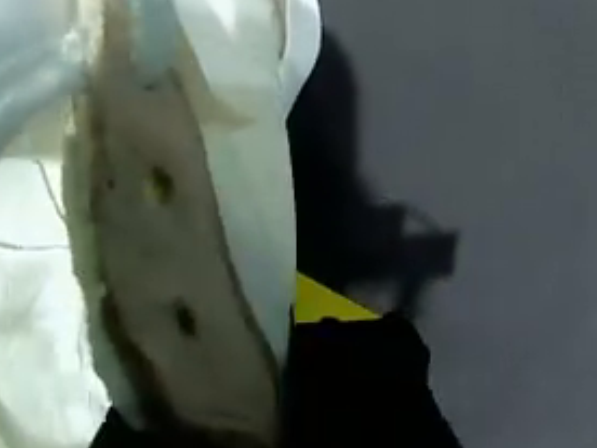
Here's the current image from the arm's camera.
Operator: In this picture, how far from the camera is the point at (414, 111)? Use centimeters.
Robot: 14.5 centimeters.
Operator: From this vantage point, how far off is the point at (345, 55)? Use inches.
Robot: 5.5 inches.
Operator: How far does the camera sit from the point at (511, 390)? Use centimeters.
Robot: 17.7 centimeters.
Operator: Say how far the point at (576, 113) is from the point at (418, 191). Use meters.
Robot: 0.068 meters.
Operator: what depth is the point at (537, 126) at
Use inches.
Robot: 5.8 inches.
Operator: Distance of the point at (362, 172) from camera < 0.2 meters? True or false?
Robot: True.
